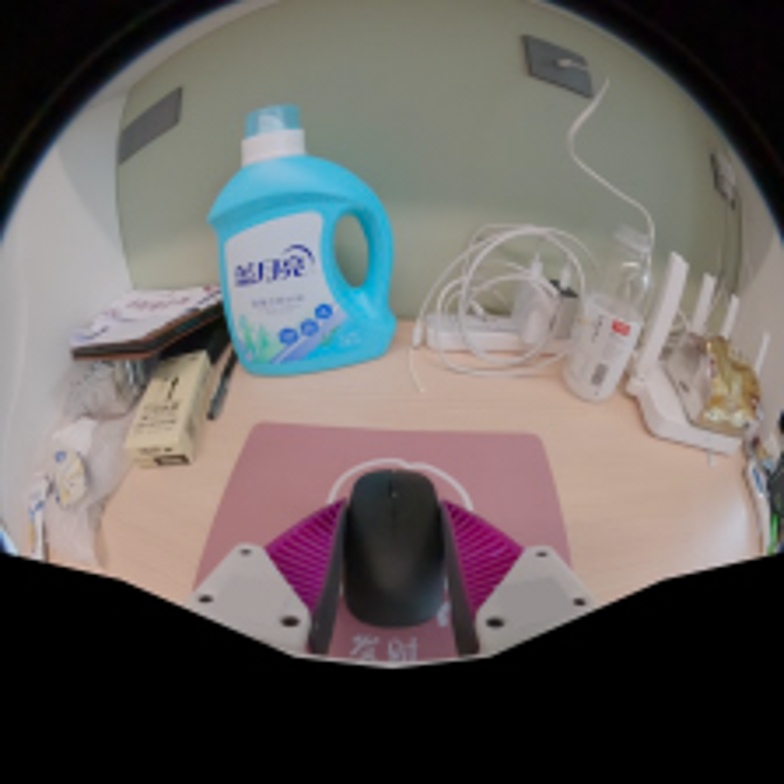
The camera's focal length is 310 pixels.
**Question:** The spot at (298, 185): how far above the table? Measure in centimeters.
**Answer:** About 19.3 cm

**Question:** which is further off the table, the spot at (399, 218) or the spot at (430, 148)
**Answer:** The spot at (430, 148)

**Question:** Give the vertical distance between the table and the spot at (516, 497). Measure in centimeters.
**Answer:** About 0.0 cm

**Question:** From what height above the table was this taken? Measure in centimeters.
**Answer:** About 20.0 cm

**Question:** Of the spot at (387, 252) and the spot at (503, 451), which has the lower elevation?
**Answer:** The spot at (503, 451)

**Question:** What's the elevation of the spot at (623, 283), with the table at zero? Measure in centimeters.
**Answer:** About 13.6 cm

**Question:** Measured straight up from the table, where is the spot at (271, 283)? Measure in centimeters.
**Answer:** About 10.8 cm

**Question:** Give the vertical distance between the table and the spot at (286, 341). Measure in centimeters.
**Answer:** About 4.6 cm

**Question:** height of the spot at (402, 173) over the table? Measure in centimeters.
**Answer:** About 19.6 cm

